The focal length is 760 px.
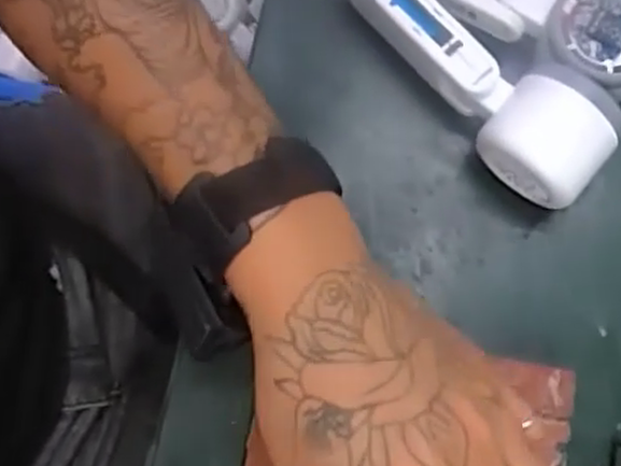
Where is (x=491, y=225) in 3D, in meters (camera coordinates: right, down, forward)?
(0.097, -0.005, 0.398)

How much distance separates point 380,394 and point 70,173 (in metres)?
0.340

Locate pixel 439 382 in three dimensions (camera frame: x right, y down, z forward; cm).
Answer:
(4.9, 5.6, 28.5)

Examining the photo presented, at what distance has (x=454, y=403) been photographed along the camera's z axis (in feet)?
0.934

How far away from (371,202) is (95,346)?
0.817ft

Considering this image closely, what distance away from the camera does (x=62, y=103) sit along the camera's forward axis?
1.875 ft

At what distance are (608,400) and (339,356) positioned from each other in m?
0.178

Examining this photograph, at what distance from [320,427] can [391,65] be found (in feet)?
0.719

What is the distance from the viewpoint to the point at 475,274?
399mm

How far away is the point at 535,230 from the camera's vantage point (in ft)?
1.297

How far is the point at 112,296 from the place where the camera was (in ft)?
1.839

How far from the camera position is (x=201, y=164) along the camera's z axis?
0.978 ft

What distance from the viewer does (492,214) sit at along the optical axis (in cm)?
39.8

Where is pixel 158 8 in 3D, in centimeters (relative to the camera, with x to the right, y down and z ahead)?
(-6.2, -9.3, 31.3)

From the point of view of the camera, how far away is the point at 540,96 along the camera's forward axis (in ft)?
1.164

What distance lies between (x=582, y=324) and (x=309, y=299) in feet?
0.587

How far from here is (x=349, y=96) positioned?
0.419 meters

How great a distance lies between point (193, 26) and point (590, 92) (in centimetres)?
18.9
